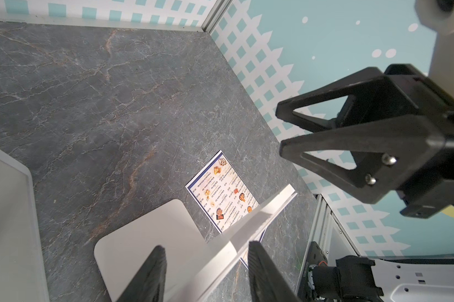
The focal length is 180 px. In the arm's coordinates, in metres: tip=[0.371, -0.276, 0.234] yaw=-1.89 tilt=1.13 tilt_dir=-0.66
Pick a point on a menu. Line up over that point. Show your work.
Menu: pixel (218, 189)
Going straight down, the gripper lands at: (111, 267)
Offset right in the picture ~ 0.188 m
Offset up in the picture ~ 0.141 m
Picture right, in the arm's axes = (cos(yaw), sin(yaw)) = (cos(-1.89), sin(-1.89)) = (-0.314, -0.949)
Picture up, in the arm's axes = (-sin(yaw), cos(yaw)) = (0.949, -0.314)
Move = offset right * picture right + offset up * picture up = 0.188 * (-0.314, -0.949) + 0.141 * (0.949, -0.314) = (0.075, -0.223) m
New position = tip + move = (0.371, -0.276) + (0.075, -0.223) = (0.446, -0.499) m
Length of the move = sqrt(0.075**2 + (-0.223)**2) = 0.235 m
Lined up before moving (within 0.02 m)? 0.235 >= 0.02, so no
